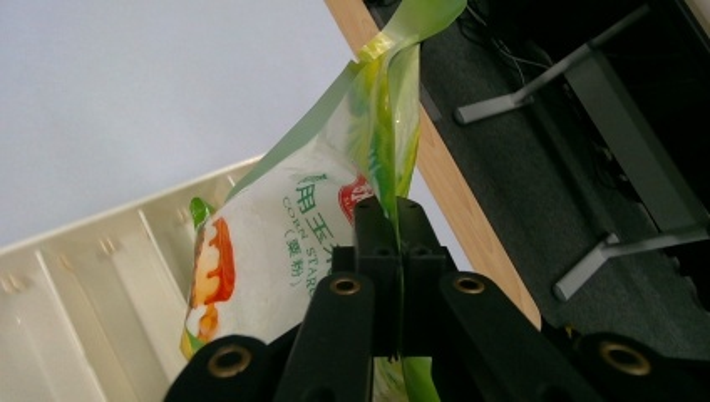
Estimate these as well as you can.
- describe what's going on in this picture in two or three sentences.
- a black gripper is pinching a green and white packet of corn starch over a white table with a wood-coloured edge. a cream tray with dividers sits on the left. past the table edge there's a dark floor with grey metal legs and some cables.
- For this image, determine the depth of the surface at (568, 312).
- Around 56.3 in.
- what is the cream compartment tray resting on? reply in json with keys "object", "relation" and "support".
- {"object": "cream compartment tray", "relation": "on", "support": "white table"}
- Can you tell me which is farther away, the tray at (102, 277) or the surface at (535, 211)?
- Farther: the surface at (535, 211)
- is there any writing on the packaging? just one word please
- yes
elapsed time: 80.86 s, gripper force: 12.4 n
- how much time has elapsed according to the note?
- 80.86 s
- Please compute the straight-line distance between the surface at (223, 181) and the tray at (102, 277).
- Estimated: 3.9 in.
